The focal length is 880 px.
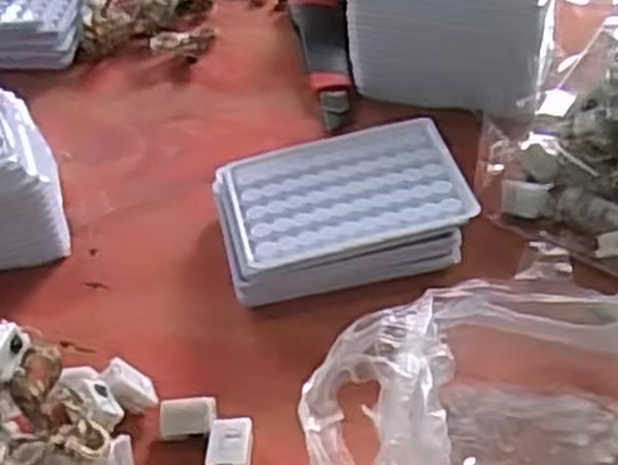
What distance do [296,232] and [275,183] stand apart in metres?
0.04

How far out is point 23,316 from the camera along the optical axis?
1.629 feet

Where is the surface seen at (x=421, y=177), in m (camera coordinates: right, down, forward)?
(0.065, -0.032, 0.505)

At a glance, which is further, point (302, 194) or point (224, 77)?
point (224, 77)

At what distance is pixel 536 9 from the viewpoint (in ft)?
1.78

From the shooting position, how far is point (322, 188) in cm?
51.0

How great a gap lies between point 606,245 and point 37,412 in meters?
0.32

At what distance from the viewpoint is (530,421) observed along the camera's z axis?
428mm

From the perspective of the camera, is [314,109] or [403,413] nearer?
[403,413]

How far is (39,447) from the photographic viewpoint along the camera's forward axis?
1.278ft

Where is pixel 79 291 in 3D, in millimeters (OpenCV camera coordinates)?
(-133, 34, 513)

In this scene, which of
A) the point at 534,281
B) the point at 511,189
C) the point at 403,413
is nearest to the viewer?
the point at 403,413

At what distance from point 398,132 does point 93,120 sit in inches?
8.98

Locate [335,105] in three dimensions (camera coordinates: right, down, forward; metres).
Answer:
(0.019, -0.089, 0.623)

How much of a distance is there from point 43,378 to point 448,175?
0.24 meters

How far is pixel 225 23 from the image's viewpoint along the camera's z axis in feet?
2.34

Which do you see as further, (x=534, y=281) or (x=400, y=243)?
(x=400, y=243)

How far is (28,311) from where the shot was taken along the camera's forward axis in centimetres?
50.0

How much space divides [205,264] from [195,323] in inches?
1.83

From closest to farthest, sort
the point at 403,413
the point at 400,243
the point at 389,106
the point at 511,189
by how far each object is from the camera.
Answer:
the point at 403,413 → the point at 400,243 → the point at 511,189 → the point at 389,106

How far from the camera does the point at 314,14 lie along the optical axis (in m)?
0.71

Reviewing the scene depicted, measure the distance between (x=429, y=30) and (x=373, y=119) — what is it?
0.07 metres

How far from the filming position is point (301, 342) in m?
0.48
